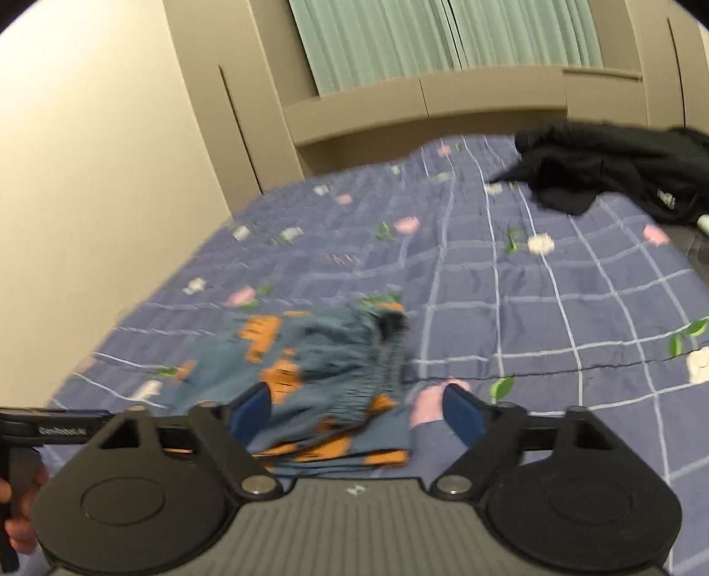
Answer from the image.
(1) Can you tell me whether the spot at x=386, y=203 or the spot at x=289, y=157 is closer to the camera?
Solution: spot at x=386, y=203
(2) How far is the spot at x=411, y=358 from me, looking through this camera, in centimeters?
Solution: 28.5
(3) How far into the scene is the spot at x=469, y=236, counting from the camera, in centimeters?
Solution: 44.6
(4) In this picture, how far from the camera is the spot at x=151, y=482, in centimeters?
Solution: 4.7
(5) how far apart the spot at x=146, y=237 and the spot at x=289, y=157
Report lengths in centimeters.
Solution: 85.1
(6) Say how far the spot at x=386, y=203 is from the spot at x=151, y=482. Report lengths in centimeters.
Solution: 70.6
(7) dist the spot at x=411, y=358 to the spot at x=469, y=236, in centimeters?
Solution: 23.8
